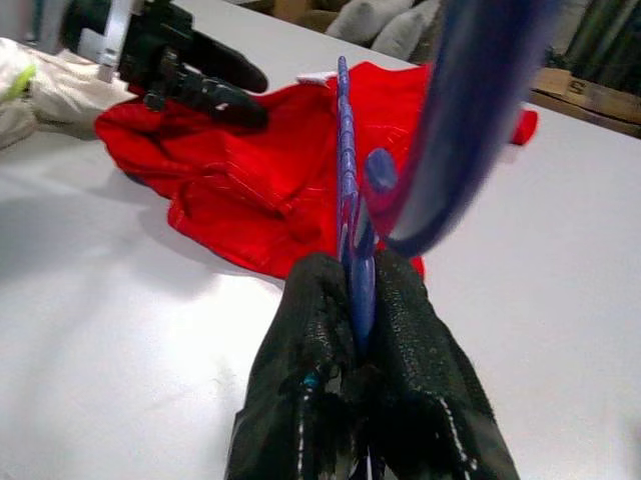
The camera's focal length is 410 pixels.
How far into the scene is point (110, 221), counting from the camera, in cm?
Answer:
26.6 cm.
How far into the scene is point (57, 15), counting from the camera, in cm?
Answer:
22.7 cm.
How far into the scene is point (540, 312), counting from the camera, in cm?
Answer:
26.1 cm.
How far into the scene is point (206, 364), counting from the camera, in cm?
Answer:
20.0 cm.
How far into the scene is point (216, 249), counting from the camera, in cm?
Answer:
25.4 cm.
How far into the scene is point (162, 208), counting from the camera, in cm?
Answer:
28.4 cm.
